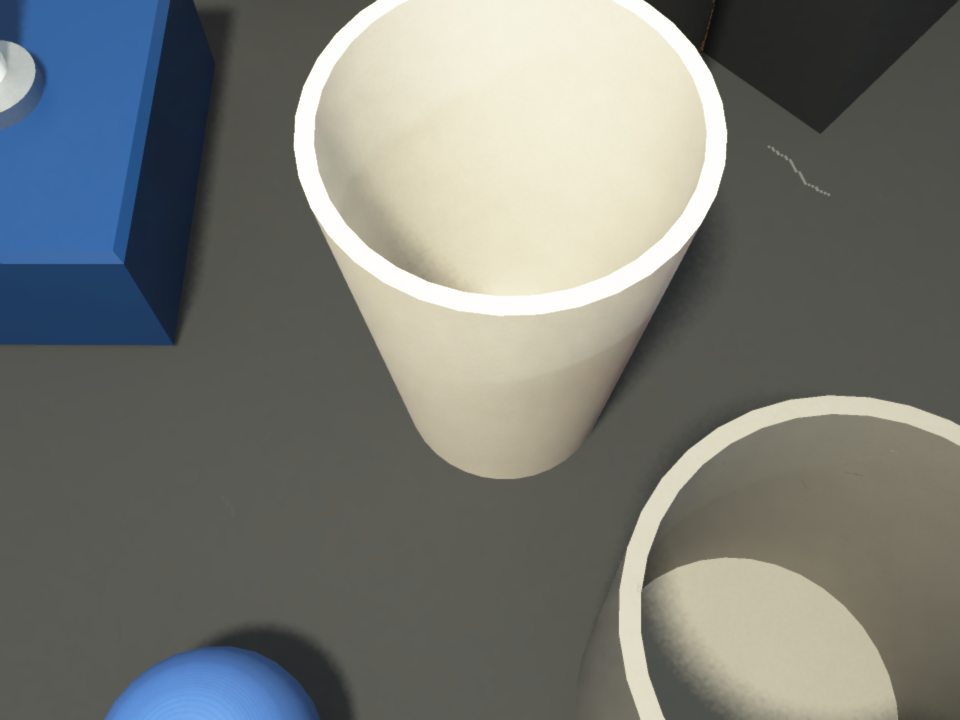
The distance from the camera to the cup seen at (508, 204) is 23 centimeters.
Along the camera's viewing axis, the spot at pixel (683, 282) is 27 centimeters out.
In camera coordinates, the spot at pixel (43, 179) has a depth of 23 centimeters.
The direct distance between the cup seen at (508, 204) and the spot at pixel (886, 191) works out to 11 centimeters.
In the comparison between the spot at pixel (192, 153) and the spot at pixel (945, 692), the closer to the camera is the spot at pixel (945, 692).
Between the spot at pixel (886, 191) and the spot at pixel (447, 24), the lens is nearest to the spot at pixel (447, 24).
